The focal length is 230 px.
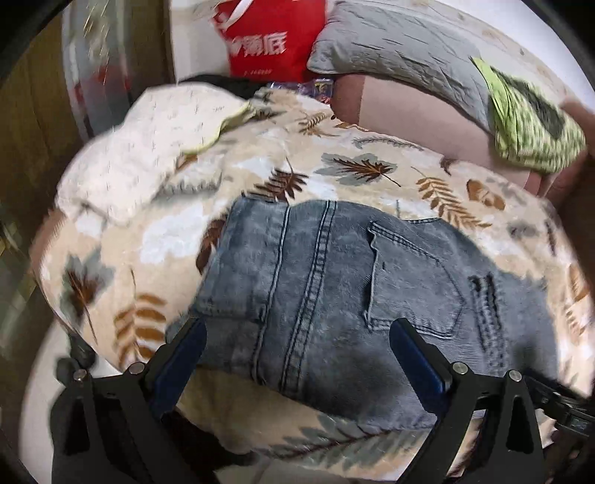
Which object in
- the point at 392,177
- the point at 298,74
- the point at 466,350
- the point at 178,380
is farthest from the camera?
the point at 298,74

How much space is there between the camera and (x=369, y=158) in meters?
0.404

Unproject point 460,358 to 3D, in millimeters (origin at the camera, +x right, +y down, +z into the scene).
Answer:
(151, 94, 154)

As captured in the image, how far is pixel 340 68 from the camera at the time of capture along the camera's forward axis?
1.634 feet

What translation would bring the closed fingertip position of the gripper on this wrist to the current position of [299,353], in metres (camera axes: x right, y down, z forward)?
(0.002, 0.030, 0.011)

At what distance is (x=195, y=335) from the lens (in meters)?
0.091

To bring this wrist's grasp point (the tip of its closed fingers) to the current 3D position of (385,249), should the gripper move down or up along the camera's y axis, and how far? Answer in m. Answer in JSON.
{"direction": "up", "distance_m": 0.041}

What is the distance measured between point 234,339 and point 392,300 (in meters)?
0.124

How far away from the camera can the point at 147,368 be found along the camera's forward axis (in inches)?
2.45

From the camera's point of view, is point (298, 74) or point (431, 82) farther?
point (298, 74)

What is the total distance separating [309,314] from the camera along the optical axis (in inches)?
6.53

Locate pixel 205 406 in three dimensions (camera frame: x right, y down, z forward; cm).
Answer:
(-7.4, 12.3, 14.7)

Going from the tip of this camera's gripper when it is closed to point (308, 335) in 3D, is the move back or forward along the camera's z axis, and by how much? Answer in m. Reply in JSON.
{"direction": "forward", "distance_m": 0.023}

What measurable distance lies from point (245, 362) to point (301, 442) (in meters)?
0.089

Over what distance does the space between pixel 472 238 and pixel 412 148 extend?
1.016 ft

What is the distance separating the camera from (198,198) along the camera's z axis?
11.15 inches

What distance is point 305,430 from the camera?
0.465ft

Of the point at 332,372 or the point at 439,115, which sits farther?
the point at 439,115

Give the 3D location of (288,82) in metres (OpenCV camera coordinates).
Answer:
(-0.024, -0.539, 0.565)

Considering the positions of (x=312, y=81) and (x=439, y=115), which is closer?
(x=439, y=115)

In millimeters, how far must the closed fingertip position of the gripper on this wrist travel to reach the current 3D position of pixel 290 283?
55

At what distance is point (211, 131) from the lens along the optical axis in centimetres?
40.2

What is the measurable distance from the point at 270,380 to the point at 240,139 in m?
0.454

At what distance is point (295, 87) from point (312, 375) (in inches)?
29.22

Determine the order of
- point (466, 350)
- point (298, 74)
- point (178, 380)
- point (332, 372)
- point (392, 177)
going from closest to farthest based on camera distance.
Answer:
point (178, 380) < point (332, 372) < point (466, 350) < point (392, 177) < point (298, 74)

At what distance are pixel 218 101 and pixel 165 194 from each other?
297 millimetres

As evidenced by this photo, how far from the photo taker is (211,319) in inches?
6.28
